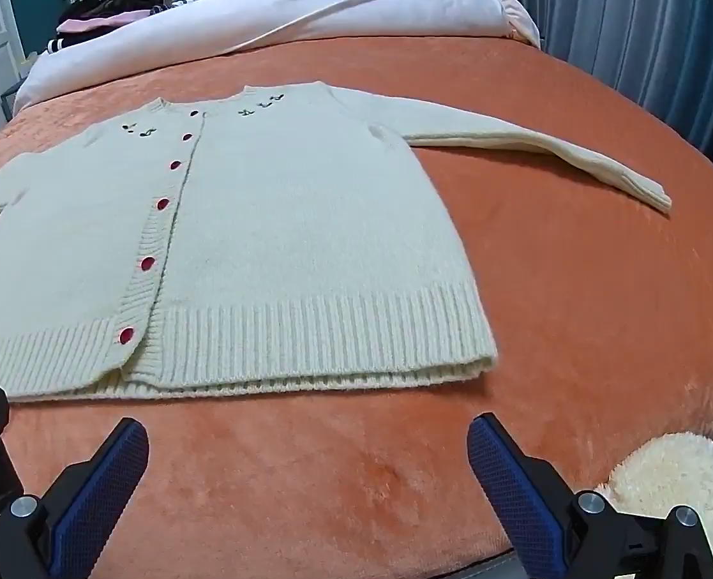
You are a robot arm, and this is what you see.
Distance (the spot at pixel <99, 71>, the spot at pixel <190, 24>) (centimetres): 26.6
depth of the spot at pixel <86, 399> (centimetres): 19.9
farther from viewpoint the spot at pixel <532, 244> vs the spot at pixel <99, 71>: spot at pixel <99, 71>
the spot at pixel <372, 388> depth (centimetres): 22.1
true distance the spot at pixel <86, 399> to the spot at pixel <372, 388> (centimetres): 18.0
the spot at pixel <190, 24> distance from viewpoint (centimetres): 77.8
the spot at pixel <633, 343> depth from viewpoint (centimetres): 25.6
